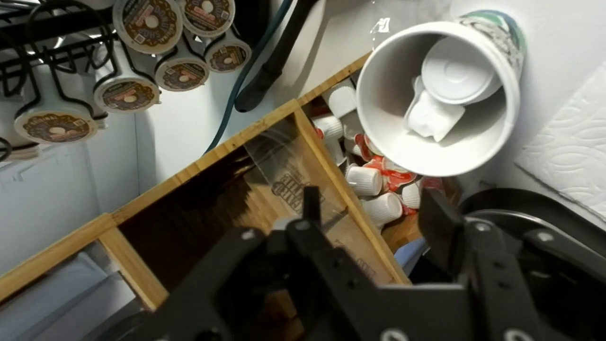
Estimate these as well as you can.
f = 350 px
Q: What's the z-distance of point [81, 45] from the camera?
A: 26.7cm
Q: Estimate the camera's range to point [346, 170].
A: 35.5cm
Q: Who's closer to the camera, point [161, 108] or point [353, 58]?
A: point [353, 58]
Q: Find the depth of point [309, 16].
A: 35.3cm
